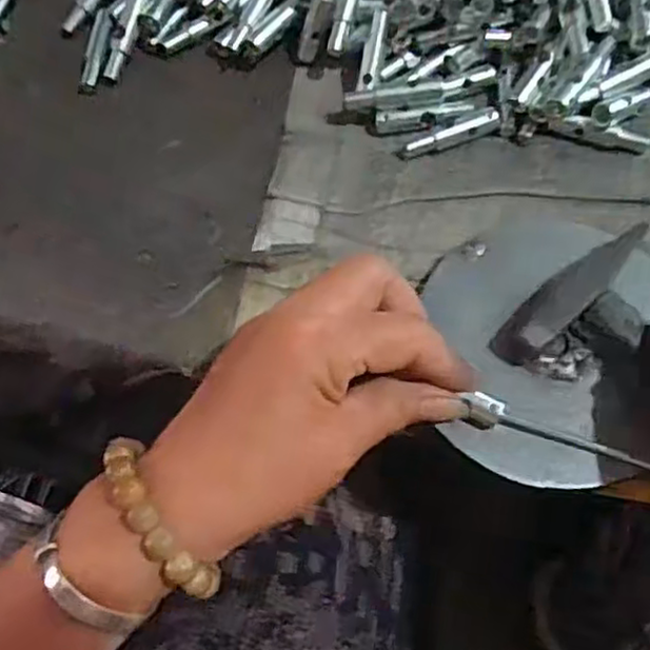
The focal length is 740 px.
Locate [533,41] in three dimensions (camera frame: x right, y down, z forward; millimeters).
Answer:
(107, -145, 388)

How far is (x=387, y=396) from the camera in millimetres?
299

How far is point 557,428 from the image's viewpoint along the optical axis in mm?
312

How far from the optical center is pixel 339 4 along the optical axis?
0.40 m

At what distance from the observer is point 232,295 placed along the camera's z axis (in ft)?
1.18

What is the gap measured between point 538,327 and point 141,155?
0.22m

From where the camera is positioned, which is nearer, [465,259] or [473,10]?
[465,259]

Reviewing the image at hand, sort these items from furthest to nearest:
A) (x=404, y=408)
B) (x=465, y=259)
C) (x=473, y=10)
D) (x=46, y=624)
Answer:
(x=473, y=10), (x=465, y=259), (x=404, y=408), (x=46, y=624)

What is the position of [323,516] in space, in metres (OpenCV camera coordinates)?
(-0.001, 0.104, 0.398)

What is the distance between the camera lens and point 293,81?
1.356ft

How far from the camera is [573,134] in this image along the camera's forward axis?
15.15 inches

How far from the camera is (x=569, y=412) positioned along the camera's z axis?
31.6 centimetres

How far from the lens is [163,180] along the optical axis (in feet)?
1.27

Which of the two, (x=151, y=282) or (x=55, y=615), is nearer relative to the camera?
(x=55, y=615)

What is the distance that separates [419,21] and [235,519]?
0.913ft

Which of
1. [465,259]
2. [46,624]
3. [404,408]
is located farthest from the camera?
[465,259]

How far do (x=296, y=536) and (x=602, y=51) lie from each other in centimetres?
29.4

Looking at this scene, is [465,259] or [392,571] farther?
[392,571]

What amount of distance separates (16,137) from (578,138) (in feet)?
0.97

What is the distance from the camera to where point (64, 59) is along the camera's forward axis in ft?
1.40

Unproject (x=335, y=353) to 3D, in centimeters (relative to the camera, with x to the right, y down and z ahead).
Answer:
(0.4, 1.1, 27.1)

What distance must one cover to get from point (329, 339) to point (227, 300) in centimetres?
10.2

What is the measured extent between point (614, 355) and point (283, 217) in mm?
170
